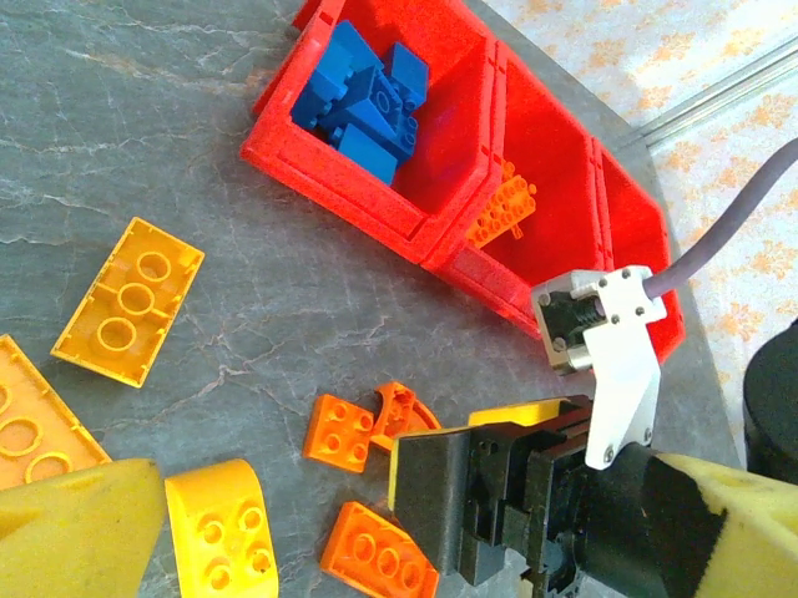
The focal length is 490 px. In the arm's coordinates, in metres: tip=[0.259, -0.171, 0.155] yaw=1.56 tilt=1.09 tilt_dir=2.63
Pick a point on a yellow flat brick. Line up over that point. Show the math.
Yellow flat brick: at (130, 299)
Going straight down, the gripper lands at: (175, 506)
Offset right in the picture ≈ -0.031 m
Offset up in the picture ≈ 0.076 m
Picture right, in the arm's axes = (cos(yaw), sin(yaw)) = (cos(1.56), sin(1.56)) = (0.011, 1.000)
Picture up, in the arm's axes = (-sin(yaw), cos(yaw)) = (-1.000, 0.011)
Move = offset right · picture right + offset up · picture up = -0.031 · (0.011, 1.000) + 0.076 · (-1.000, 0.011) = (-0.076, -0.030) m
Goal = tip + move = (0.259, -0.171) + (-0.076, -0.030) = (0.183, -0.201) m
Distance to move = √((-0.076)² + (-0.030)²) = 0.082 m
Already lined up (within 0.02 m)? 0.082 ≥ 0.02, so no
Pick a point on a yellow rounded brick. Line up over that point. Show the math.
Yellow rounded brick: at (222, 535)
Going straight down, the gripper lands at: (175, 506)
Offset right in the picture ≈ 0.017 m
Offset up in the picture ≈ -0.010 m
Picture right, in the arm's axes = (cos(yaw), sin(yaw)) = (cos(1.56), sin(1.56)) = (0.011, 1.000)
Picture up, in the arm's axes = (-sin(yaw), cos(yaw)) = (-1.000, 0.011)
Move = offset right · picture right + offset up · picture up = 0.017 · (0.011, 1.000) + (-0.010) · (-1.000, 0.011) = (0.010, 0.017) m
Goal = tip + move = (0.259, -0.171) + (0.010, 0.017) = (0.269, -0.154) m
Distance to move = √(0.010² + 0.017²) = 0.01972 m
Already lined up (within 0.02 m)? 0.01972 < 0.02, so yes
